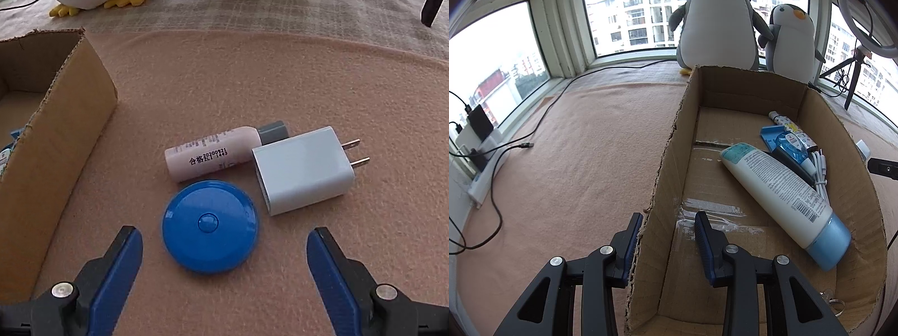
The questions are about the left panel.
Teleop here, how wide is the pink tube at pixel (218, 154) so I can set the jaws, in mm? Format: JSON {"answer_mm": 20}
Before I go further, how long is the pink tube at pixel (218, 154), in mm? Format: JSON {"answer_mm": 70}
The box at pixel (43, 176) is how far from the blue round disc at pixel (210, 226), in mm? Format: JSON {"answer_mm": 98}
